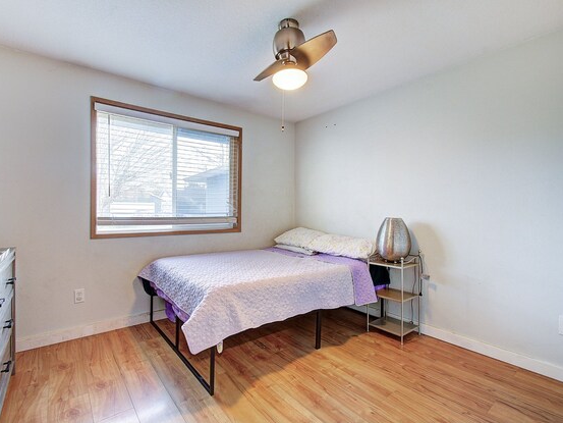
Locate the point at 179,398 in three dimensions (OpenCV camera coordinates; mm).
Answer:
(-605, 1101, 1654)

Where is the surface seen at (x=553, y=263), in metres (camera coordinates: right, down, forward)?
(1.83, 0.35, 1.98)

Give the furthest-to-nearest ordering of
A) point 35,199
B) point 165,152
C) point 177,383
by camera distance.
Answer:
point 165,152
point 35,199
point 177,383

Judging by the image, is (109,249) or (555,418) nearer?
(555,418)

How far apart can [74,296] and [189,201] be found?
1.30m

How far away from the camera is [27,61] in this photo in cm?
211

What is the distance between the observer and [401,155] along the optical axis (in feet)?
9.07

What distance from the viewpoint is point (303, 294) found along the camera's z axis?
2.15m

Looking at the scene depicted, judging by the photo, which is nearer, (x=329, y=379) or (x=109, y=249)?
(x=329, y=379)

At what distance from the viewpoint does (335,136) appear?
3.37 meters

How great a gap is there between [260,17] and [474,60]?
1.74 m

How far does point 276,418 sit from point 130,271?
5.97 ft

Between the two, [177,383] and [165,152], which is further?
[165,152]

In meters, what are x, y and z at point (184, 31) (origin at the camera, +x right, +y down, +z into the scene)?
(-0.65, -1.21, 1.87)

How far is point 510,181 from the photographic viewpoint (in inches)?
84.5

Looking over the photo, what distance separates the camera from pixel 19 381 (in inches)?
67.9

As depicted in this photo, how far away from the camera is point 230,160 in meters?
3.30

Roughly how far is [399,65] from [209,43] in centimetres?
153

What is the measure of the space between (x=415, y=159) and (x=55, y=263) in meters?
3.22

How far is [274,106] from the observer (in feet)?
10.7

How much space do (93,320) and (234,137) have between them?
230 centimetres

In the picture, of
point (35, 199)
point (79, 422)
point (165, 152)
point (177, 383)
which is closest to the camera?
point (79, 422)

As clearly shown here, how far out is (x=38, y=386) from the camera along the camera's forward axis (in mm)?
1687
